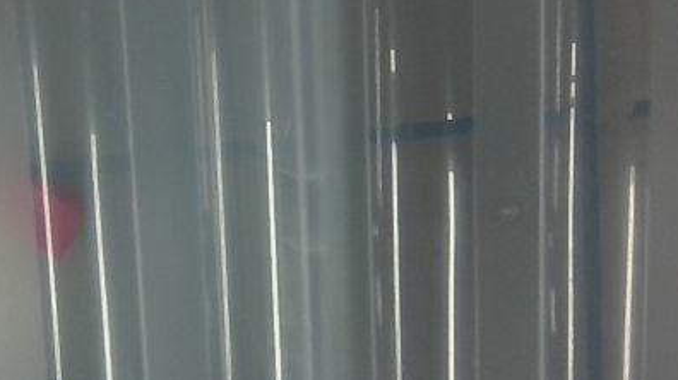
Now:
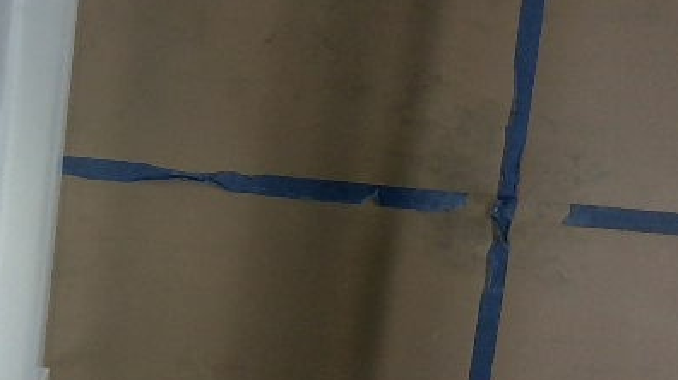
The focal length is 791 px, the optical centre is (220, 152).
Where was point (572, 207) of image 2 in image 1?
[633, 105]
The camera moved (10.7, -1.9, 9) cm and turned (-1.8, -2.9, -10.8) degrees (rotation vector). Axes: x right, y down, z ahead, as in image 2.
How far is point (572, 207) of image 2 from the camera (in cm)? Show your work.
Same point in image 1: (633, 105)
Lens distortion: small
Corrected for the turn = (633, 105) rotated by (1.8, 2.9, 10.8) degrees = (689, 163)
Disparity in x = 689 - 572 = 117 px
Pixels from centre = 689 - 220 = 469 px
Depth = (focal length × move right - pixels from centre × move ahead) / disparity = (791 × 10.7 - 469 × 9) / 117 = (8463.7 - 4221) / 117 = 4242.7 / 117 = 36.3 cm
